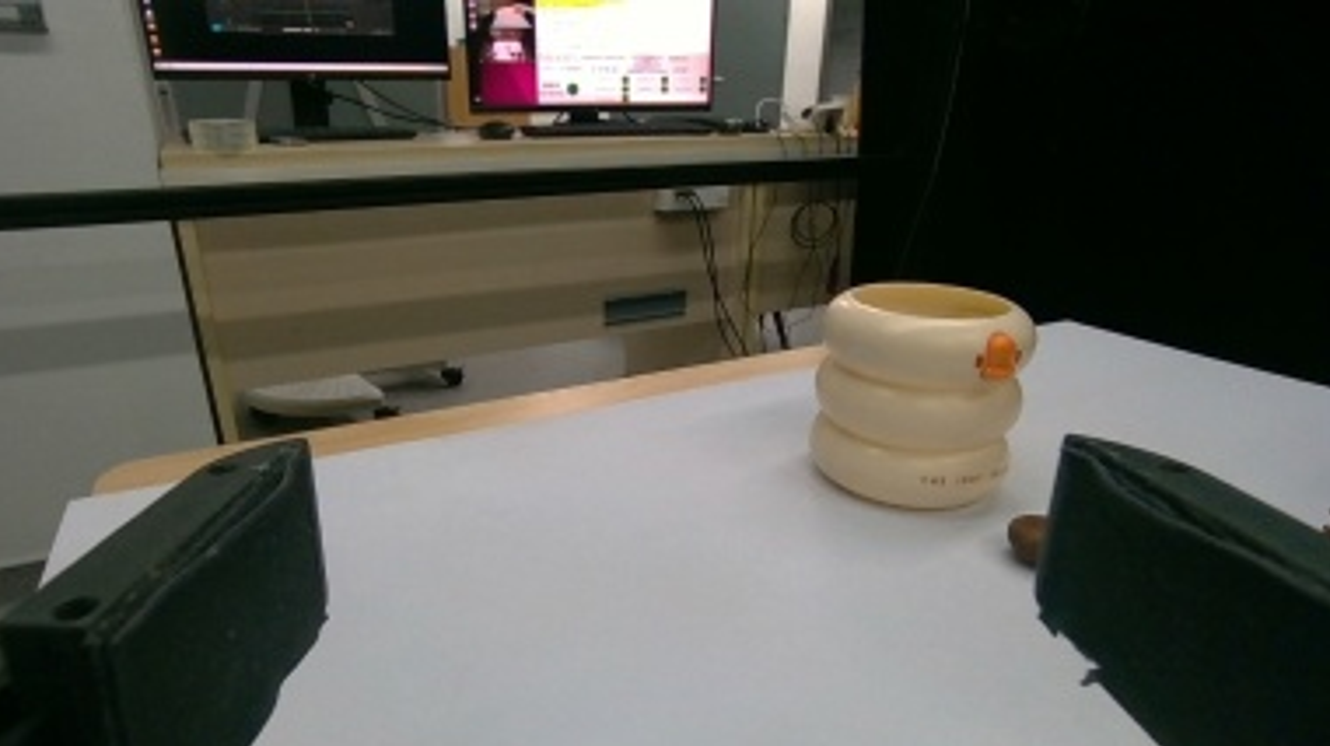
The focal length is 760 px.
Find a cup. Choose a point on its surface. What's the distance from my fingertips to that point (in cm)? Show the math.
Where the fingertips would meet: at (660, 471), depth ≈ 11.4 cm
Cup: at (932, 341), depth ≈ 35.1 cm
Ahead = object depth - fingertip depth = 35.1 - 11.4 = 23.7 cm
Right of the fingertips ≈ 14.6 cm
Down from the fingertips ≈ -4.4 cm
Total distance = √(ahead² + right² + down²) = √(23.7² + 14.6² + (-4.4)²) = 28.2 cm
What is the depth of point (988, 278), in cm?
159.7
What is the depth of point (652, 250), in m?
1.677
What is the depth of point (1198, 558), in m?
0.071
